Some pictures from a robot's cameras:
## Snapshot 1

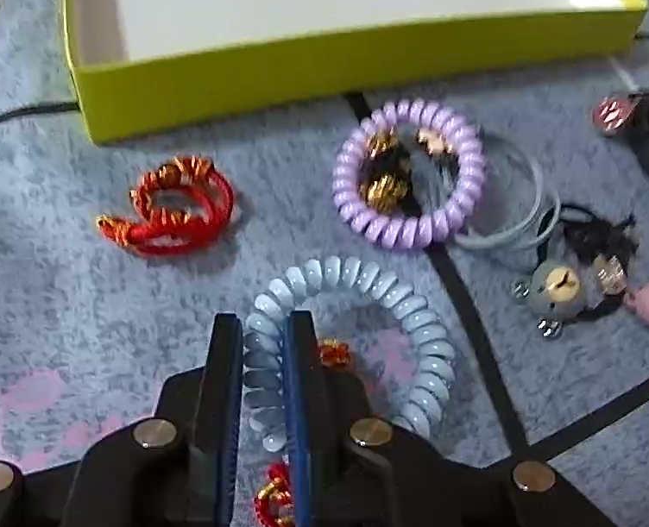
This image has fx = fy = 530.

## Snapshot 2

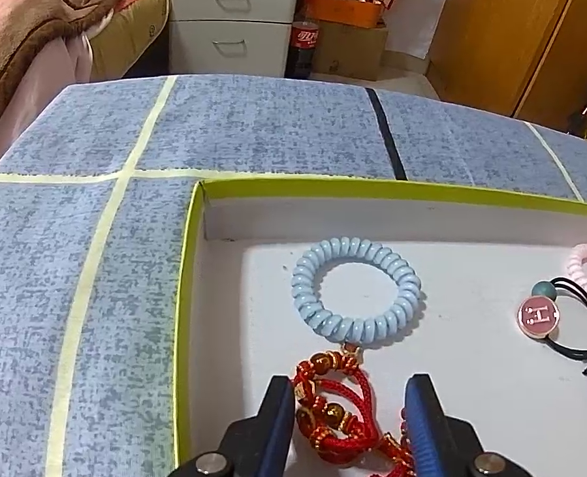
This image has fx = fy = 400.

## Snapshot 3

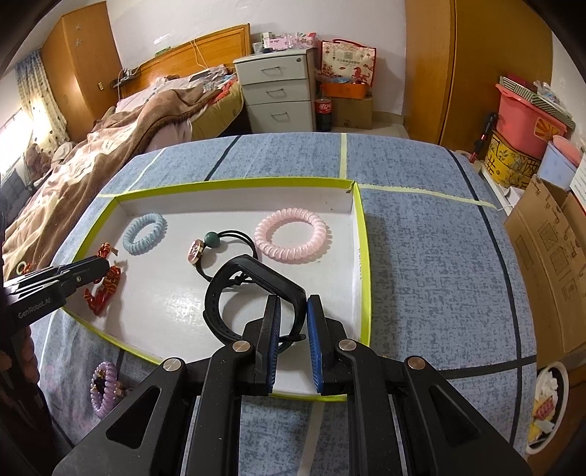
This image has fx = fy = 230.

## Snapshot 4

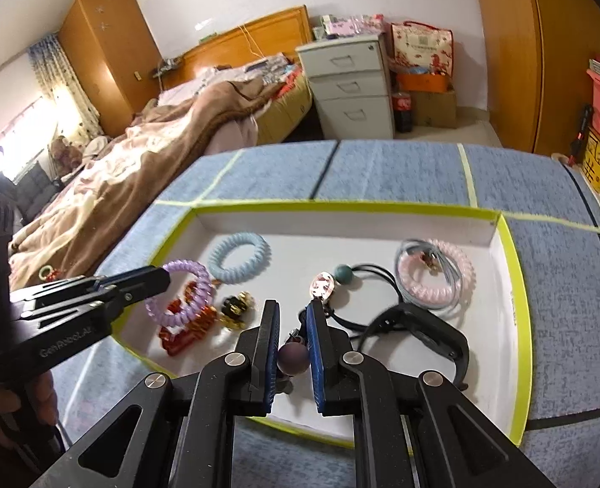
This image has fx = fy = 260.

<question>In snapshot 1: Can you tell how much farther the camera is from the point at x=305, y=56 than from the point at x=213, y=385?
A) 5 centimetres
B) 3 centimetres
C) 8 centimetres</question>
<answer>C</answer>
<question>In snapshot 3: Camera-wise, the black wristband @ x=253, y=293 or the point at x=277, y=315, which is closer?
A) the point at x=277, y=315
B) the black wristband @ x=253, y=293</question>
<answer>A</answer>
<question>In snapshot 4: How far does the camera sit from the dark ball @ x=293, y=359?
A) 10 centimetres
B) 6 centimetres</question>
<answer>A</answer>
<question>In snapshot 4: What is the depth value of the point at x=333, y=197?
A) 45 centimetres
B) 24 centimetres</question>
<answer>B</answer>
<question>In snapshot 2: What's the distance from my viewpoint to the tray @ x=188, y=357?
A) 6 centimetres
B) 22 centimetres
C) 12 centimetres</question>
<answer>C</answer>
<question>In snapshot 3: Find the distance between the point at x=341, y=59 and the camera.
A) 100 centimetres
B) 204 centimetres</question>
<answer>A</answer>
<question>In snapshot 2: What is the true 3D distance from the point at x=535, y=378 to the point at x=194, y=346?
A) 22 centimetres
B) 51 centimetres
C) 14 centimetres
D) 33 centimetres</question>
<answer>C</answer>
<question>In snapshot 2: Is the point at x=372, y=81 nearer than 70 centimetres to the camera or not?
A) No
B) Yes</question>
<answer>A</answer>
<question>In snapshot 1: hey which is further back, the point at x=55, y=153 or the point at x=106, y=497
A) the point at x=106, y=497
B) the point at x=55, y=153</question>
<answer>B</answer>
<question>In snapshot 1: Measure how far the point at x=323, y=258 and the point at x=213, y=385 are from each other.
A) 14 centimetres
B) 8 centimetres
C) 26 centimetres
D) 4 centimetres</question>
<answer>B</answer>
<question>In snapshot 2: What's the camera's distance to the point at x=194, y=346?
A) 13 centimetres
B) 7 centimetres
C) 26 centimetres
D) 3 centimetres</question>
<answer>A</answer>
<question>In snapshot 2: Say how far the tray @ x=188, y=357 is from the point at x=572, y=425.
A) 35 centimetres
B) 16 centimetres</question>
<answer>B</answer>
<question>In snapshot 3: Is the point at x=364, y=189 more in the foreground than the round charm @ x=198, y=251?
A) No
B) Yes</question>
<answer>A</answer>
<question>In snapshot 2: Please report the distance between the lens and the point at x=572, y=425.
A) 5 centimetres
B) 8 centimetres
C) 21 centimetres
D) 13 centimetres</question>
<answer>D</answer>
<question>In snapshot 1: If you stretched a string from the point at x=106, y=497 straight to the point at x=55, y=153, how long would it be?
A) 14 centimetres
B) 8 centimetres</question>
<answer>A</answer>
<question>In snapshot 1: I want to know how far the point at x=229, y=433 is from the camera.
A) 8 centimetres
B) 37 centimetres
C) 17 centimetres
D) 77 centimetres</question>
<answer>A</answer>
